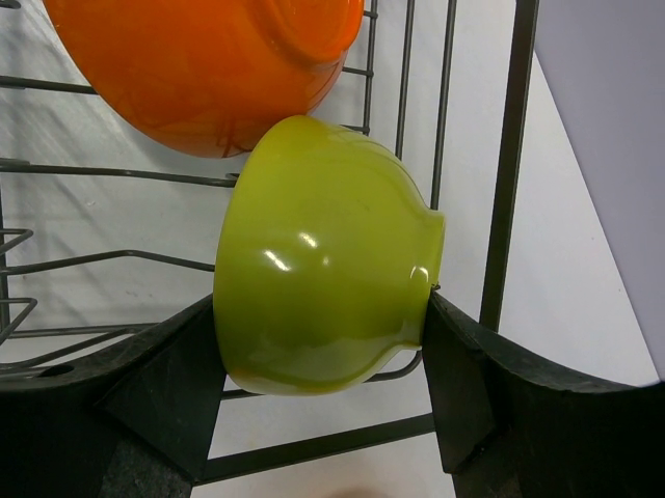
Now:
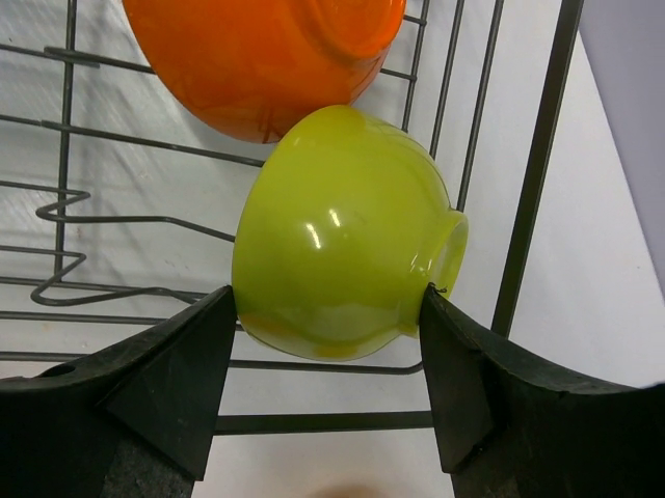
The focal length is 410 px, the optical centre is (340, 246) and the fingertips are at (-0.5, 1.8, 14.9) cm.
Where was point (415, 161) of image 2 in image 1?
[384, 166]
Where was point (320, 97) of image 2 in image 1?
[282, 105]
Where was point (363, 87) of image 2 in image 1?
[326, 93]
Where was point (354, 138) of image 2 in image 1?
[324, 147]
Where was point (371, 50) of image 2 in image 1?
[332, 52]
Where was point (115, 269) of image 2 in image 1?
[72, 307]
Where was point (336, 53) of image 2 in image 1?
[297, 57]
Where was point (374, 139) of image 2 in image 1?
[339, 148]
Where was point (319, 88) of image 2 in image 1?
[281, 96]
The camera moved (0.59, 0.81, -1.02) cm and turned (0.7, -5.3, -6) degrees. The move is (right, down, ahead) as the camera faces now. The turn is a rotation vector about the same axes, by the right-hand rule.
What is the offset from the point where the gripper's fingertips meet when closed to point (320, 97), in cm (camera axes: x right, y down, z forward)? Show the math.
Same point in image 1: (282, 105)
Lens distortion: small
With the camera's turn undone = (282, 105) rotated by (-0.7, 5.3, 6) degrees = (335, 108)
Parallax in x = 335 - 320 = 15 px
Pixels from centre = 335 - 340 = -5 px
Depth = (focal length * move right - pixels from centre * move ahead) / parallax = (410 * 0.59 - (-5) * (-1.02)) / 15 = (241.9 - 5.1) / 15 = 236.8 / 15 = 15.8 cm
Right of the camera = (x - centre x) * depth / focal length = (320 - 340) * 15.8 / 410 = -0.8 cm
Down from the camera = (y - centre y) * depth / focal length = (97 - 246) * 15.8 / 410 = -5.7 cm
Offset = (right, down, depth) - fingertips = (-0.8, -5.7, 15.8) - (-0.5, 1.8, 14.9) = (-0.3, -7.5, 0.9) cm
Between the fingers? no
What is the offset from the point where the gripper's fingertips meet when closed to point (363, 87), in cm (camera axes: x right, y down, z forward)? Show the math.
Same point in image 1: (326, 93)
Lens distortion: small
With the camera's turn undone = (326, 93) rotated by (-0.7, 5.3, 6) degrees = (380, 100)
Parallax in x = 380 - 363 = 17 px
Pixels from centre = 380 - 340 = 40 px
Depth = (focal length * move right - pixels from centre * move ahead) / parallax = (410 * 0.59 - 40 * (-1.02)) / 17 = (241.9 - (-40.8)) / 17 = 282.7 / 17 = 16.6 cm
Right of the camera = (x - centre x) * depth / focal length = (363 - 340) * 16.6 / 410 = 0.9 cm
Down from the camera = (y - centre y) * depth / focal length = (87 - 246) * 16.6 / 410 = -6.4 cm
Offset = (right, down, depth) - fingertips = (0.9, -6.4, 16.6) - (-0.5, 1.8, 14.9) = (1.4, -8.2, 1.7) cm
Between the fingers? no
